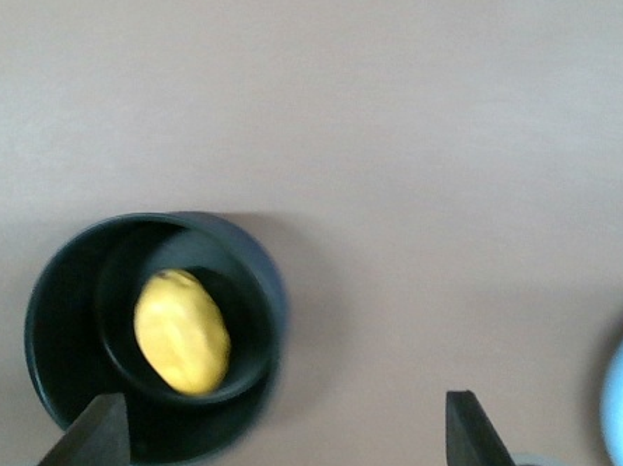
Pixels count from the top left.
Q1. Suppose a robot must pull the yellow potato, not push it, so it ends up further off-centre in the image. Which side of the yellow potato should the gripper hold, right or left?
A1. left

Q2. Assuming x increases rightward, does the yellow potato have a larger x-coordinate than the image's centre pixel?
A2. no

